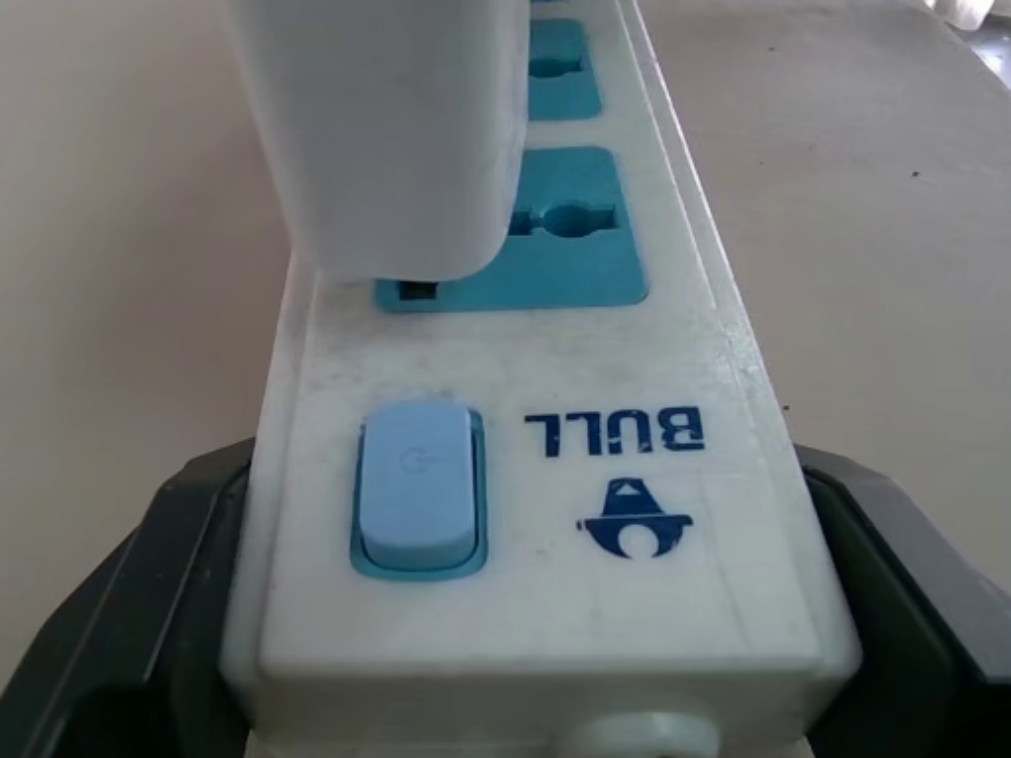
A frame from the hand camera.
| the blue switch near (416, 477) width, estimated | 0.4 inches |
